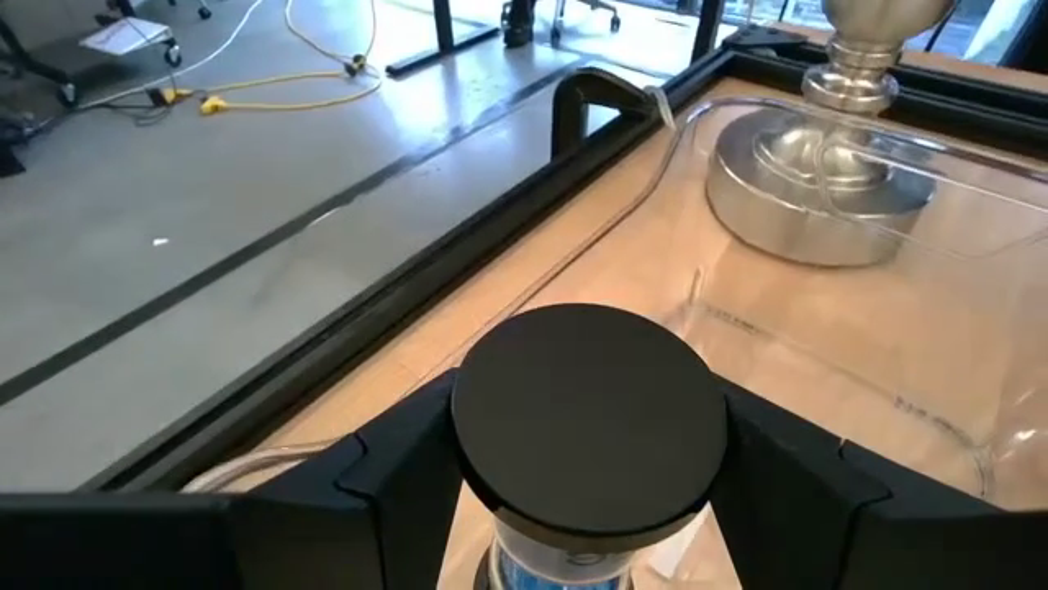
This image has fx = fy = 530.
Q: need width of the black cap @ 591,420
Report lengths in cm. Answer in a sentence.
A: The width of the black cap @ 591,420 is 4.4 cm.
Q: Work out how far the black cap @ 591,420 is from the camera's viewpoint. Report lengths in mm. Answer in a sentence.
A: Relative to the camera, the black cap @ 591,420 sits at a depth of 85 mm.
